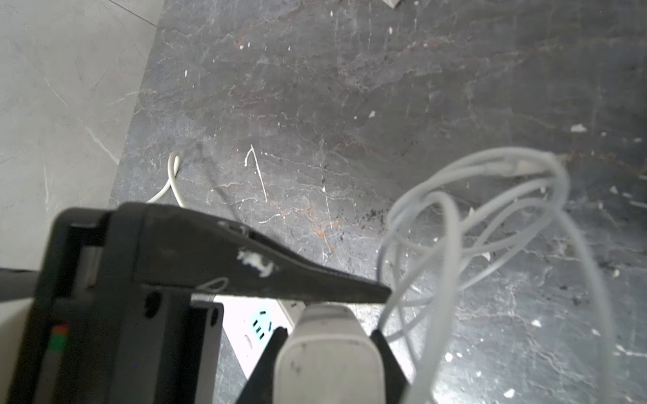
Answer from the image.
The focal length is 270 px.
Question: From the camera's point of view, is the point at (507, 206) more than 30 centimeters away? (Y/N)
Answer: N

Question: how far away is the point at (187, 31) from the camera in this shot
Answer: approximately 41.9 centimeters

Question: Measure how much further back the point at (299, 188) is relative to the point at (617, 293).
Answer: approximately 12.9 centimeters

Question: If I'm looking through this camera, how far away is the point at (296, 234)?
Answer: approximately 27.4 centimeters

